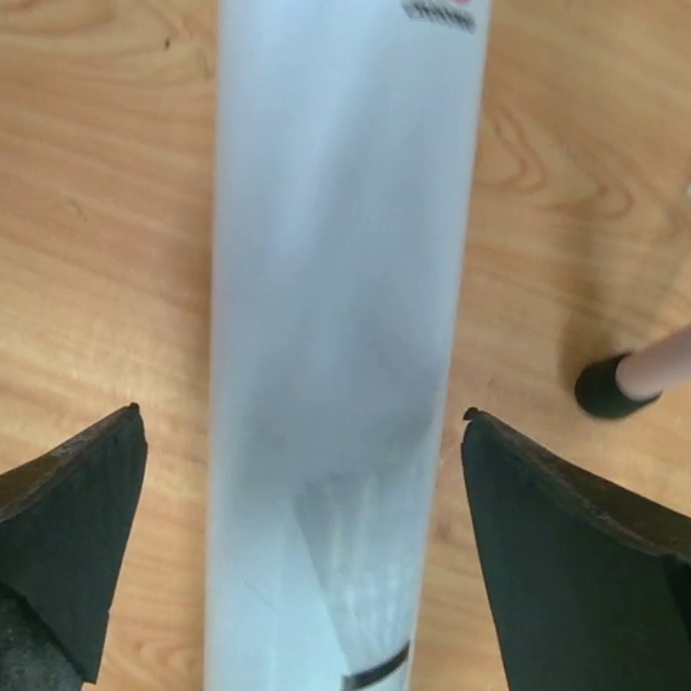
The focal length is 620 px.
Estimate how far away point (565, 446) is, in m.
0.217
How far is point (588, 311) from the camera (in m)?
0.205
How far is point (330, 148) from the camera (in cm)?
12.7
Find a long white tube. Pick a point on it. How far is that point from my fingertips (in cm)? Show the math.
Where the fingertips would meet: at (303, 424), depth ≈ 14.9 cm
Long white tube: at (346, 75), depth ≈ 12.3 cm
Forward = object depth - fingertip depth = 12.3 - 14.9 = -2.6 cm
Right of the fingertips ≈ 0.9 cm
Down from the fingertips ≈ -7.2 cm
Distance = sqrt(forward^2 + right^2 + down^2) = sqrt((-2.6)^2 + 0.9^2 + (-7.2)^2) = 7.7 cm
